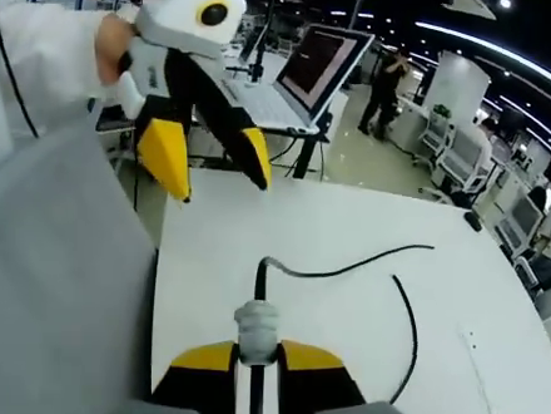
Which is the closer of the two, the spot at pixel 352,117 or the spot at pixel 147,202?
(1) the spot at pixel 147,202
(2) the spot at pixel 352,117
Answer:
(1) the spot at pixel 147,202
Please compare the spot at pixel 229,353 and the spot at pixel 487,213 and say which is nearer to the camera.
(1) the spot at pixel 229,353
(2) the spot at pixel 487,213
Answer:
(1) the spot at pixel 229,353
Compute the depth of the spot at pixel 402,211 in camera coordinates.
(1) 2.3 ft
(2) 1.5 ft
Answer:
(1) 2.3 ft
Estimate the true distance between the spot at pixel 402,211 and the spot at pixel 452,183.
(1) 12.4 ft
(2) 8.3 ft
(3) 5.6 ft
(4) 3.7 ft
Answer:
(2) 8.3 ft
